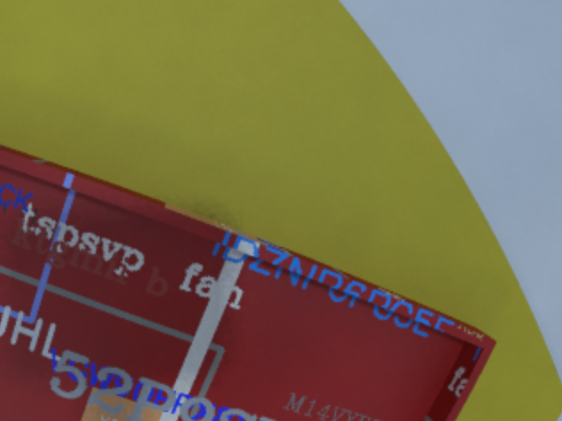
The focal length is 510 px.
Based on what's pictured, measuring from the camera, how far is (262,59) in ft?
0.465

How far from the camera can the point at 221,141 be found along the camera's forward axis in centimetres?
14.2

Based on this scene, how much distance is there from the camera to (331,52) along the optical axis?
5.72 inches

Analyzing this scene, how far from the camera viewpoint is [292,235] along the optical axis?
0.487ft

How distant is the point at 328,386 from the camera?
0.153 m

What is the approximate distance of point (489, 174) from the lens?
162 mm
